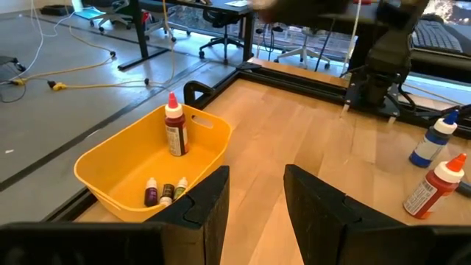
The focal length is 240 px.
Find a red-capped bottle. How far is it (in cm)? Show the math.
Position in the image: (175, 126)
Edge pixels: (166, 125), (185, 122)
Size in the image = √((185 − 166)² + (125 − 122)²) = 19 px
Real size ≈ 3.1 cm
Distance = focal length × real size / size in the image = 240 × 3.1 / 19 = 39.2 cm
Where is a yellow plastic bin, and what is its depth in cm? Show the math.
Position in the image: (131, 158)
Edge pixels: (135, 122), (174, 185)
Size in the image = √((174 − 135)² + (185 − 122)²) = 74 px
Real size ≈ 11.9 cm
Distance = focal length × real size / size in the image = 240 × 11.9 / 74 = 38.6 cm
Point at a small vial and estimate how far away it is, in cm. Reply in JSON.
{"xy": [167, 191], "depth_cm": 35.8}
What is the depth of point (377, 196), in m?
0.390
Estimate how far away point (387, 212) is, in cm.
36.6
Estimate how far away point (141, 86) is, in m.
2.420
